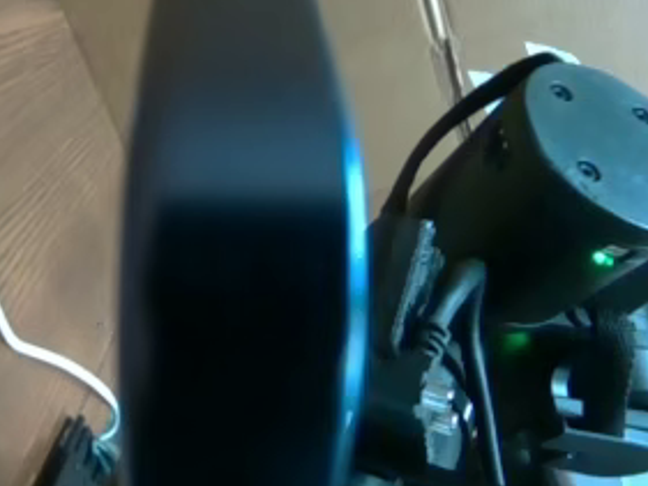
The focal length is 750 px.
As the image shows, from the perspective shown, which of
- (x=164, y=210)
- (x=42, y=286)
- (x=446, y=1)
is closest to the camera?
(x=164, y=210)

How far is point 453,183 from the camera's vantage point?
0.758ft

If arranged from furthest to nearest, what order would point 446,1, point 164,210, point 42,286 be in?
point 446,1 → point 42,286 → point 164,210

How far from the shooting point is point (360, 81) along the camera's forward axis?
37.38 inches

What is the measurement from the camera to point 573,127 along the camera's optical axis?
0.709 ft

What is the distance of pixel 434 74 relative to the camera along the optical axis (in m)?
0.942

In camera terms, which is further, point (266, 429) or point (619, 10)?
point (619, 10)

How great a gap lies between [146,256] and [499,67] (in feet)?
3.079

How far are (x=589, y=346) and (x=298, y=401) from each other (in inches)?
9.06

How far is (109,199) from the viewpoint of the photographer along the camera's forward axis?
3.033 feet

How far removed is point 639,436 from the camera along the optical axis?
28.4cm

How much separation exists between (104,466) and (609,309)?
23.19 inches

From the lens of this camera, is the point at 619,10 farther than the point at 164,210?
Yes

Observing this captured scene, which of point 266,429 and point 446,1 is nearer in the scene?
point 266,429

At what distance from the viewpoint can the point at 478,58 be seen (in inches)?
36.72

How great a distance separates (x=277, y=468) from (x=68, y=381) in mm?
740

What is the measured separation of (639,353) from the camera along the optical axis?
0.283 meters

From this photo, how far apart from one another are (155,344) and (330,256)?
1.3cm

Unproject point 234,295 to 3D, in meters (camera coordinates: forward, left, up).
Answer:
(0.047, 0.006, -0.003)

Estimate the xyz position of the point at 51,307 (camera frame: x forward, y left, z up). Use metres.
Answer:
(0.736, 0.279, -0.067)

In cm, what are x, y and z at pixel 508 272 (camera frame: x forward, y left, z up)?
(22.4, -5.0, -0.8)

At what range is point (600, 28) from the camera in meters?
0.912
